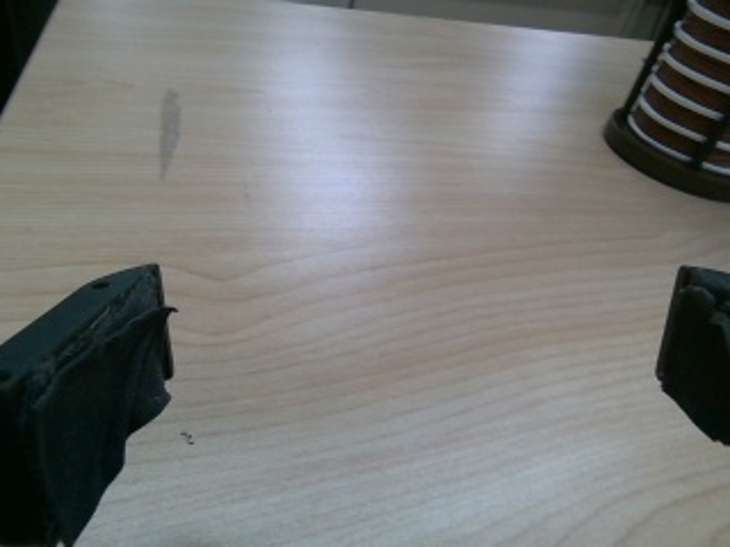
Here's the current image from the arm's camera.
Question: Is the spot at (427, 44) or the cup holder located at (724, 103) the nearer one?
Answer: The cup holder located at (724, 103) is closest.

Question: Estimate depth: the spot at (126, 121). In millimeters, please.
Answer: It's 250 millimeters away.

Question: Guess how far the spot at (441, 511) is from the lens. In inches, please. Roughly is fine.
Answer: Its depth is about 5 inches.

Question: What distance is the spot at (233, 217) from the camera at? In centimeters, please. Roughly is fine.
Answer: It's roughly 21 centimeters from the lens.

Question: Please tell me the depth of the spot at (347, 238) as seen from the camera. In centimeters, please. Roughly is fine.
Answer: 21 centimeters.

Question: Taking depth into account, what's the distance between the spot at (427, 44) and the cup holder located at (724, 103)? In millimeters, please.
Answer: approx 235 millimeters

